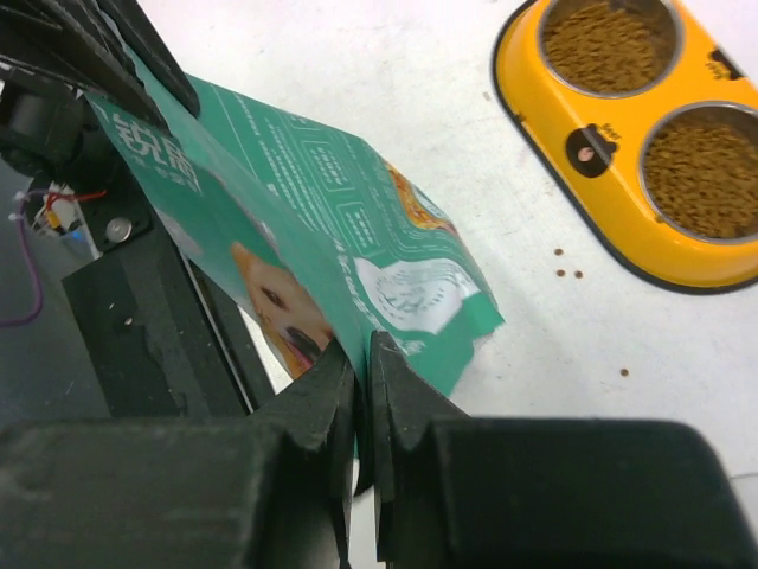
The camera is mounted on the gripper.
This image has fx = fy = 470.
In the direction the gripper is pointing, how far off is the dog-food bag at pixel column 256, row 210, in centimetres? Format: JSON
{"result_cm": 2.2}
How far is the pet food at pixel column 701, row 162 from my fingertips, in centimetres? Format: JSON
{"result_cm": 43.6}
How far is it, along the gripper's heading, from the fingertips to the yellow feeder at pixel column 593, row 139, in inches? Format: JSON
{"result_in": 12.1}
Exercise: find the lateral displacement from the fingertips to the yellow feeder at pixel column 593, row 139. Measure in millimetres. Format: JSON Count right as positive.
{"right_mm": 211}
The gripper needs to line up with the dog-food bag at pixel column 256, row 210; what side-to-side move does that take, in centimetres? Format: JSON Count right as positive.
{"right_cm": -3.2}
